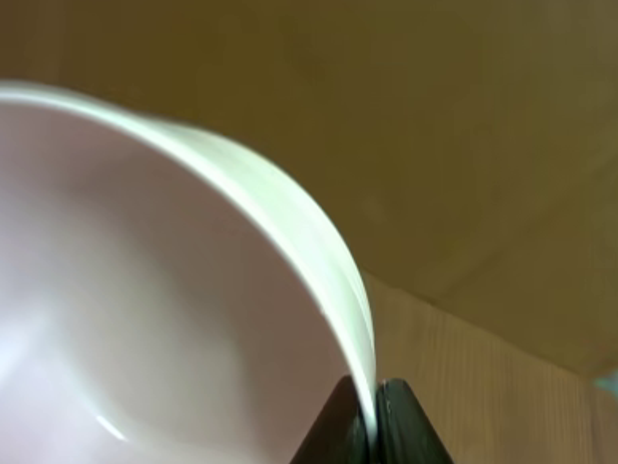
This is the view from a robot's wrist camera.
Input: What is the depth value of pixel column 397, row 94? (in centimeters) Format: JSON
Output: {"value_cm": 34.3}
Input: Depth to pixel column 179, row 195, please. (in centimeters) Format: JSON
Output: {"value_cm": 13.6}
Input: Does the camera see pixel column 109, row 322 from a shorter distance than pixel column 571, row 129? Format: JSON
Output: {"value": true}
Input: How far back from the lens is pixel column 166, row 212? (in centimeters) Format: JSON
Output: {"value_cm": 14.2}
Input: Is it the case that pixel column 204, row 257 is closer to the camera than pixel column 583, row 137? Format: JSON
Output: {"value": true}
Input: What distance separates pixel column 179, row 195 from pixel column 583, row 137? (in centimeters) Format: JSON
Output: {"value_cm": 29.2}
